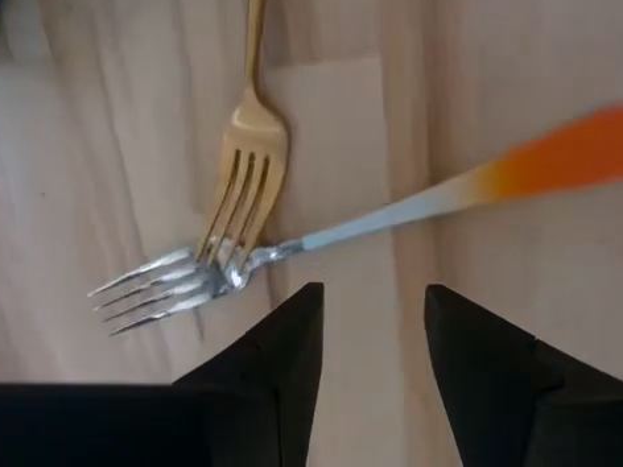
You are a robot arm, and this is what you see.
Which would a vertical shutter slit moving right-to-left across the frame expose first, the gold fork seen at (248, 137) or the orange-handled fork seen at (379, 218)?
A. the orange-handled fork
B. the gold fork
A
Which would a vertical shutter slit moving right-to-left across the frame expose last, the gold fork seen at (248, 137) or the orange-handled fork seen at (379, 218)?
A. the gold fork
B. the orange-handled fork
A
